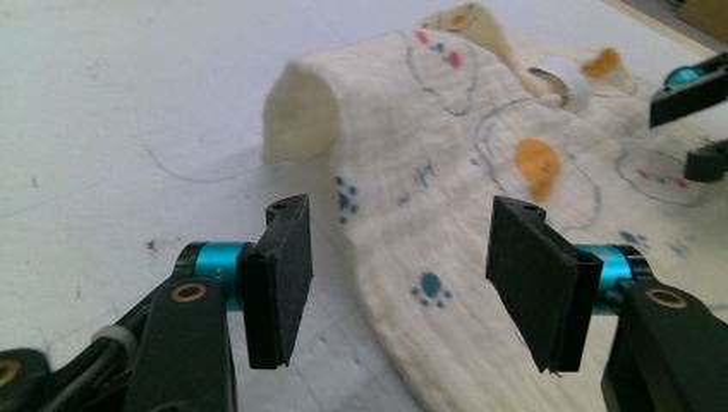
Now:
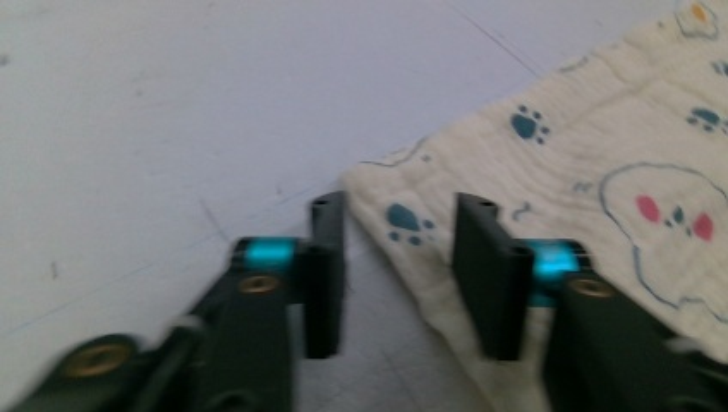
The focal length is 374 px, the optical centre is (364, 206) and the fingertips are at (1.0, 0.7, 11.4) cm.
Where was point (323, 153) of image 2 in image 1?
[234, 119]
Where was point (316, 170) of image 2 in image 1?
[228, 130]
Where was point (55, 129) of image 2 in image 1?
[27, 97]
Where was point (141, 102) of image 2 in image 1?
[96, 82]
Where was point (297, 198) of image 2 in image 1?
[214, 145]
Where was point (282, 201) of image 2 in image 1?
[202, 147]
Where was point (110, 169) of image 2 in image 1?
[74, 124]
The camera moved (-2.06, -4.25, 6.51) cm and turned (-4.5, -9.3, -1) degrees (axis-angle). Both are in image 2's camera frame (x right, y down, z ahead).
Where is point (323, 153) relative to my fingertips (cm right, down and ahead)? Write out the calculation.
In image 1: (234, 119)
Lens distortion: small
With the camera's turn undone = (234, 119) rotated by (4.5, 9.3, 1) degrees = (299, 90)
Disparity in y = 90 - 153 = -63 px
Pixels from centre = 90 - 206 = -116 px
Depth = (focal length × move down - pixels from centre × move ahead) / disparity = (374 × (-4.25) - (-116) × 6.51) / (-63) = (-1589.5 - (-755.16)) / (-63) = -834.34 / (-63) = 13.2 cm
Right of the camera = (x - centre x) × depth / focal length = (323 - 364) × 13.2 / 374 = -1.4 cm
Down from the camera = (y - centre y) × depth / focal length = (153 - 206) × 13.2 / 374 = -1.9 cm
Offset = (right, down, depth) - fingertips = (-1.4, -1.9, 13.2) - (1.0, 0.7, 11.4) = (-2.4, -2.6, 1.8) cm
If I closed now, would that point be between the fingertips? no
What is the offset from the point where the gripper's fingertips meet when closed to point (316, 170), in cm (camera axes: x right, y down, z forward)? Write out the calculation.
In image 1: (228, 130)
Lens distortion: small
With the camera's turn undone = (228, 130) rotated by (4.5, 9.3, 1) degrees = (293, 101)
Disparity in y = 101 - 170 = -69 px
Pixels from centre = 101 - 206 = -105 px
Depth = (focal length × move down - pixels from centre × move ahead) / disparity = (374 × (-4.25) - (-105) × 6.51) / (-69) = (-1589.5 - (-683.55)) / (-69) = -905.95 / (-69) = 13.1 cm
Right of the camera = (x - centre x) × depth / focal length = (316 - 364) × 13.1 / 374 = -1.7 cm
Down from the camera = (y - centre y) × depth / focal length = (170 - 206) × 13.1 / 374 = -1.3 cm
Offset = (right, down, depth) - fingertips = (-1.7, -1.3, 13.1) - (1.0, 0.7, 11.4) = (-2.7, -2.0, 1.7) cm
If I closed now, would that point be between the fingertips? no
